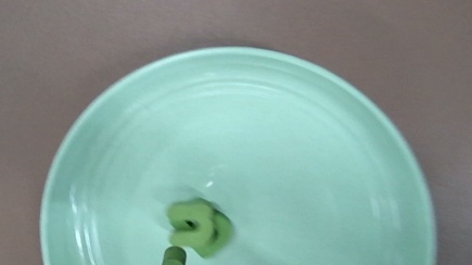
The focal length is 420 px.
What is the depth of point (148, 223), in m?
0.240
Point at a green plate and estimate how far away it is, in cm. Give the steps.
Position in the image: (250, 130)
Opposite edges: (48, 177), (433, 220)
Size in pixels = √((433 − 48)² + (220 − 177)²) = 387 px
Real size ≈ 19.1 cm
Distance = focal length × real size / size in pixels = 420 × 19.1 / 387 = 20.7 cm
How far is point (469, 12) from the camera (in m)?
0.208
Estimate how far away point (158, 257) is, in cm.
24.2
